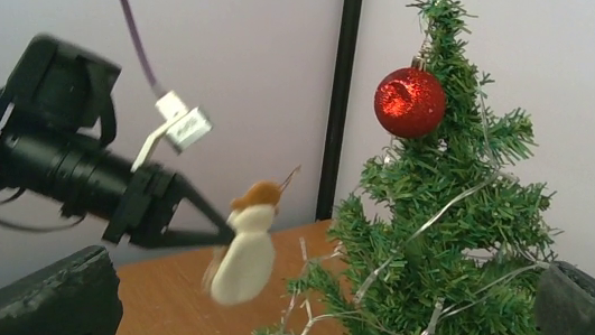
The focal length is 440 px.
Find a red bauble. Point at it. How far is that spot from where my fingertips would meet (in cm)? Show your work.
Where the fingertips would meet: pixel (331, 272), depth ≈ 9.6 cm
Red bauble: pixel (410, 100), depth ≈ 28.6 cm
Ahead = object depth − fingertip depth = 28.6 − 9.6 = 19.0 cm
Right of the fingertips ≈ 5.5 cm
Down from the fingertips ≈ -4.8 cm
Straight-line distance = √(ahead² + right² + down²) = √(19.0² + 5.5² + (-4.8)²) = 20.4 cm
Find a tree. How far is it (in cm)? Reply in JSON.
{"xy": [471, 264], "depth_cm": 31.2}
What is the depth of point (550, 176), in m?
0.662
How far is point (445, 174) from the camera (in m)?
0.330
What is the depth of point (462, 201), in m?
0.318
